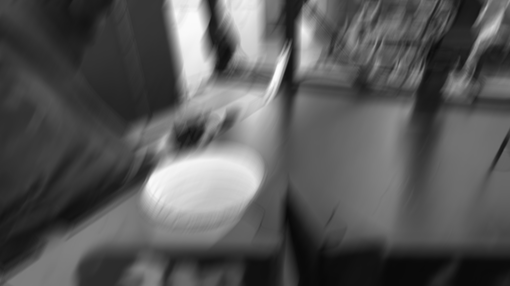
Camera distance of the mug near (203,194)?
Around 23.0 centimeters
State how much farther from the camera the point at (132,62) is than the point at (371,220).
Around 220.4 centimeters
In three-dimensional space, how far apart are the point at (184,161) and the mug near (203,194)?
Around 3.6 centimeters
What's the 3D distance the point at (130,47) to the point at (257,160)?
Around 254.2 centimeters
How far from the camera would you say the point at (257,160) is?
Around 40.8 centimeters
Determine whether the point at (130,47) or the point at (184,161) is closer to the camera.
The point at (184,161)
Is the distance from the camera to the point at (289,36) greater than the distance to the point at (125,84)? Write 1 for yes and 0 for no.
0
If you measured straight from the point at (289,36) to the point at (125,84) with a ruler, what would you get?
Around 226.8 centimeters
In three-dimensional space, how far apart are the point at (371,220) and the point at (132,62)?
Around 272.1 centimeters
